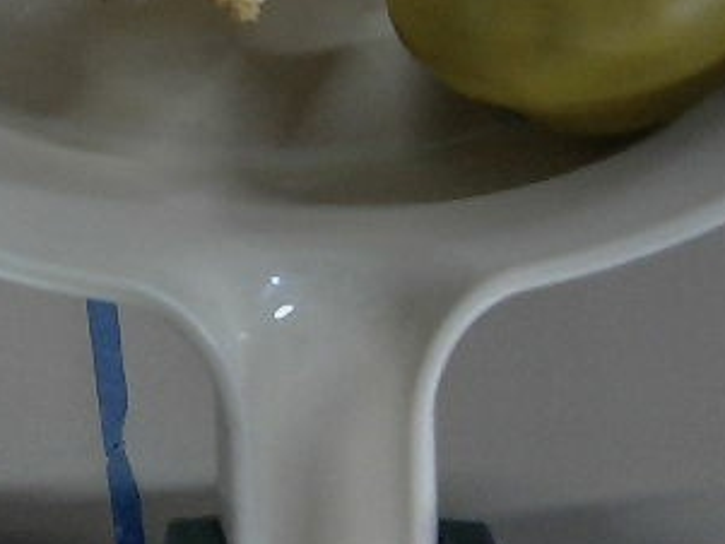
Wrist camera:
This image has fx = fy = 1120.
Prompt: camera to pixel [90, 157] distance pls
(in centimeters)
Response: 18.7 centimeters

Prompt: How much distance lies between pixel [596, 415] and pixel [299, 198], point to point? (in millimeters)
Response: 243 millimeters

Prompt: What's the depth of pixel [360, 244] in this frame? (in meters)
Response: 0.154 meters

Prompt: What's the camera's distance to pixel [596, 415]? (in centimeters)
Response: 40.7 centimeters

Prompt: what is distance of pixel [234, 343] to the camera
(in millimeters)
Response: 146 millimeters

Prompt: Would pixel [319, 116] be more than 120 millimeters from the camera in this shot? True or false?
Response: true

